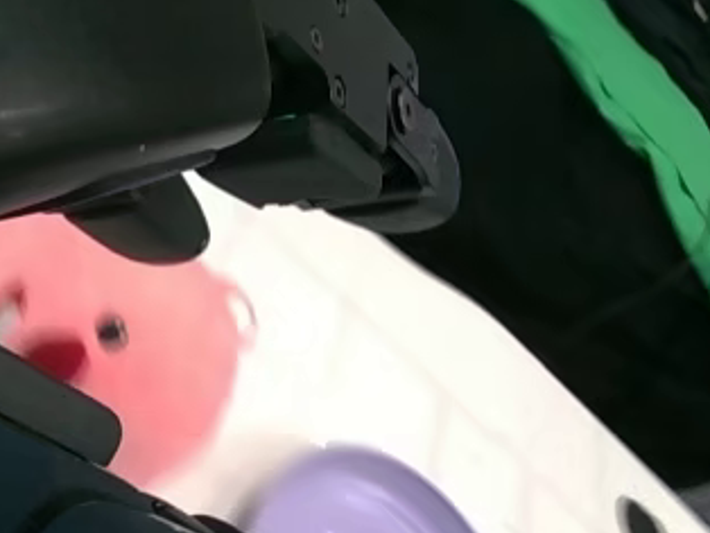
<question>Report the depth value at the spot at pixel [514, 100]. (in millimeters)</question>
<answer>885 mm</answer>
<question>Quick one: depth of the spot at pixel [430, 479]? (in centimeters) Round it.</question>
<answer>54 cm</answer>
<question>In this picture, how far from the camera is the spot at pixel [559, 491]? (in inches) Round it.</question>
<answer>25 in</answer>
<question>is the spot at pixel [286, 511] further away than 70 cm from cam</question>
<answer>no</answer>
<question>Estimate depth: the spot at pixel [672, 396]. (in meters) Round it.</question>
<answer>1.03 m</answer>
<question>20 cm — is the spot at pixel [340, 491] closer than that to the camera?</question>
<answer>no</answer>
